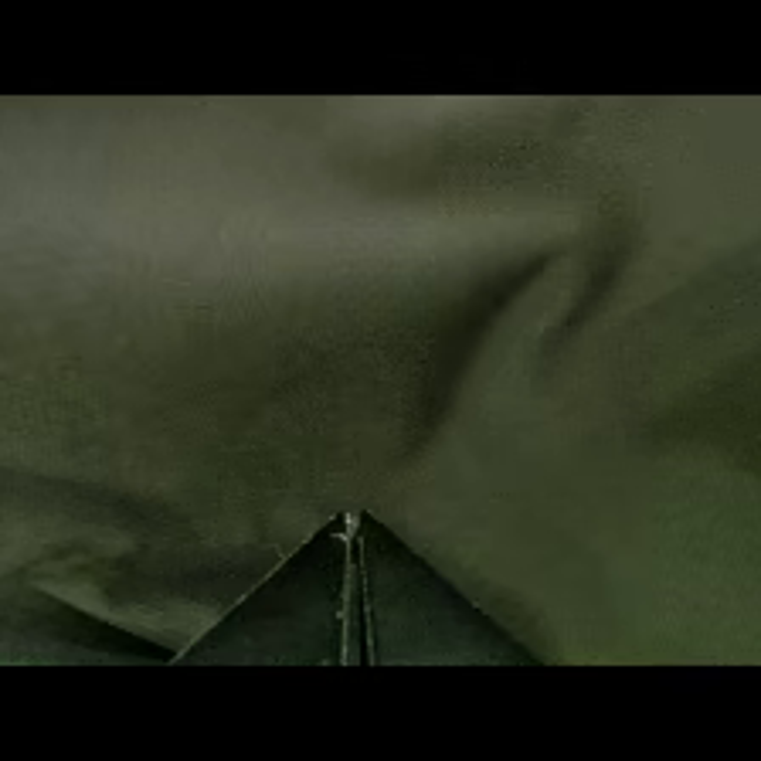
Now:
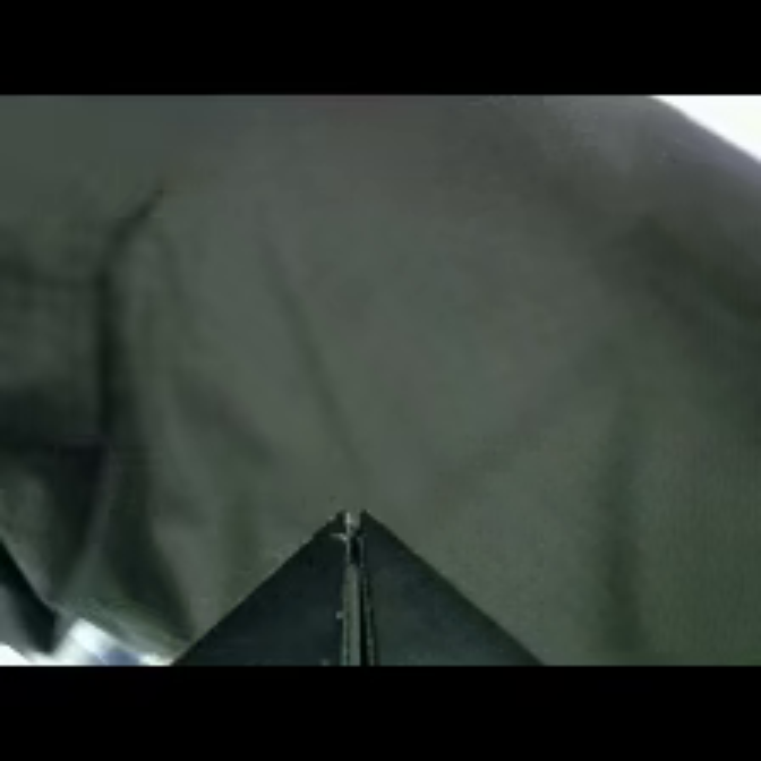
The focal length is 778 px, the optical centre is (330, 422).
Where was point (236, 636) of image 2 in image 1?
on the gripper
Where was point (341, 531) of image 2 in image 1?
on the gripper
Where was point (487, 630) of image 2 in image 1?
on the gripper
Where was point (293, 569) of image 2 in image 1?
on the gripper
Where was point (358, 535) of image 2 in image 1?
on the gripper
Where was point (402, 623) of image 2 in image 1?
on the gripper
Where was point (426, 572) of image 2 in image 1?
on the gripper
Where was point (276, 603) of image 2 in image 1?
on the gripper
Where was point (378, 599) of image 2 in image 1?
on the gripper
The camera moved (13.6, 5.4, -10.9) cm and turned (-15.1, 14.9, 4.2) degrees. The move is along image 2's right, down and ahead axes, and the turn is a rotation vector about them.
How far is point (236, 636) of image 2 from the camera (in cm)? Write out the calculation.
Same point in image 1: it moves with the camera, so can't triangulate
Estimated depth ~ 10.8 cm
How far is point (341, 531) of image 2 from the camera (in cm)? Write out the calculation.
Same point in image 1: it moves with the camera, so can't triangulate
Estimated depth ~ 15.1 cm
